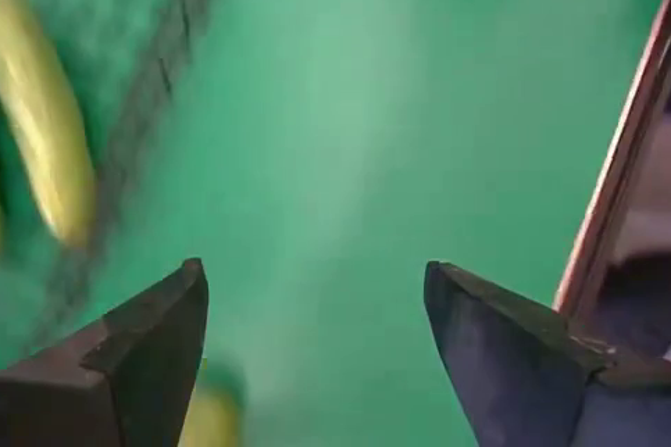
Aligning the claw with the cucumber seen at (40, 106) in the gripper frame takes 0.15 m left and 0.02 m up.
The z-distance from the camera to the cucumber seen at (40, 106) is 0.26 m.
